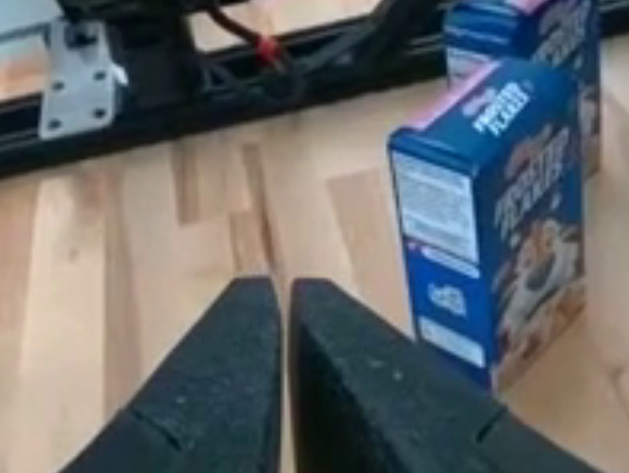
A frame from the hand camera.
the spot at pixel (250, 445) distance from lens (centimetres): 7.0
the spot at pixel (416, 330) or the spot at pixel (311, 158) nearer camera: spot at pixel (416, 330)
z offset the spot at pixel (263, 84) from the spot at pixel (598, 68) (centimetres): 12.4
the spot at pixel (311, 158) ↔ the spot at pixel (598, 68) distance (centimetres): 17.3
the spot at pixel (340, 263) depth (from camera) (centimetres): 54.4
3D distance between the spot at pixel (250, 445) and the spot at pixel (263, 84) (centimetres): 60.4
